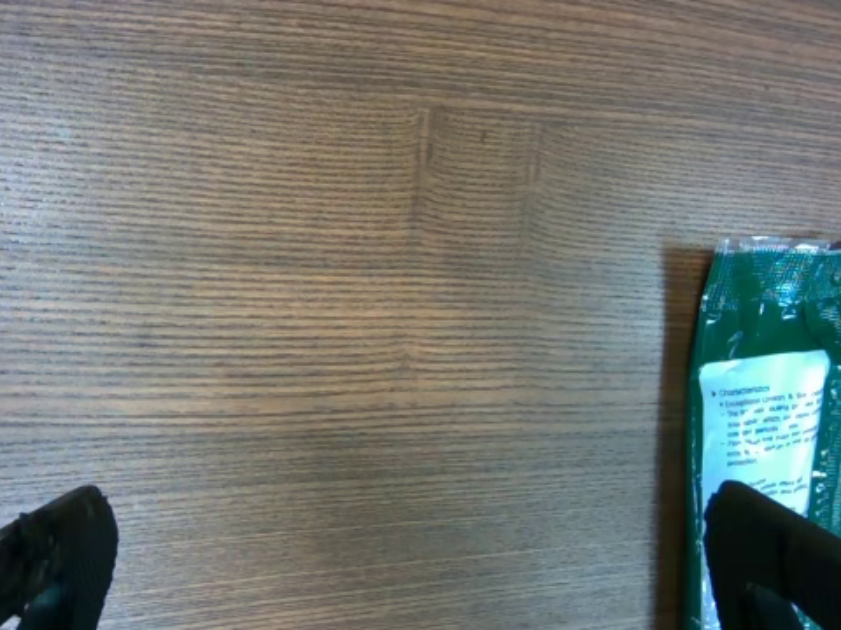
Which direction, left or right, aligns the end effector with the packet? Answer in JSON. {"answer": "right"}
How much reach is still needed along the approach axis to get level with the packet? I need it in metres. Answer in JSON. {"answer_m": 0.115}
